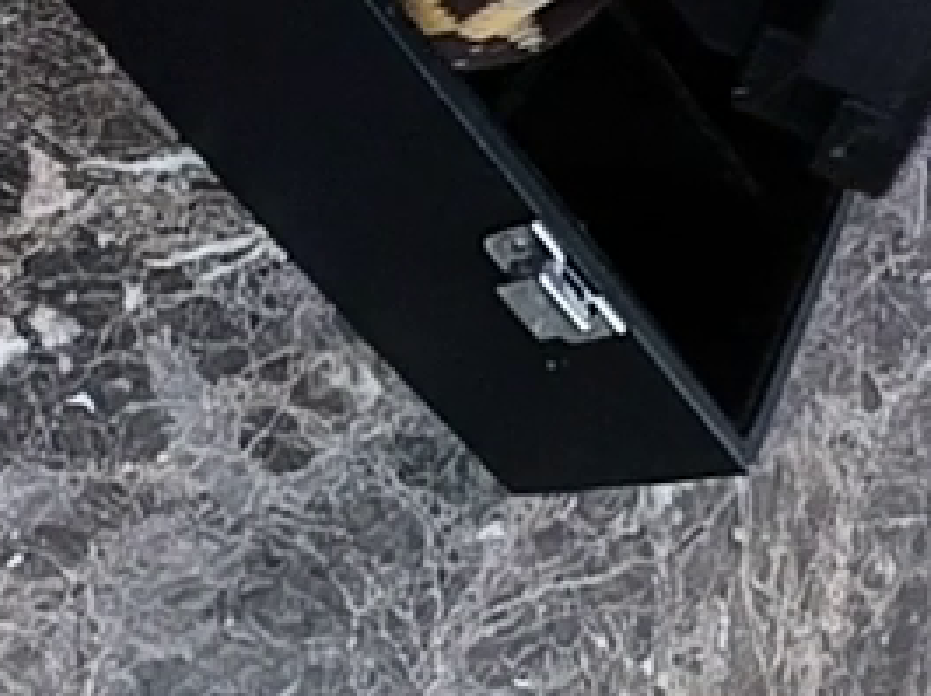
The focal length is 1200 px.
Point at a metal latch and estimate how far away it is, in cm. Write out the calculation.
Pixel: (547, 295)
Edges: (500, 233), (589, 341)
Size in pixels = √((589 - 500)² + (341 - 233)²) = 140 px
Actual size ≈ 2.8 cm
Distance from the camera = focal length × actual size / size in pixels = 1200 × 2.8 / 140 = 24.0 cm
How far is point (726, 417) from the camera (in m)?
0.260
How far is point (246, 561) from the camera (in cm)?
24.7
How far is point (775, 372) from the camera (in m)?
0.277
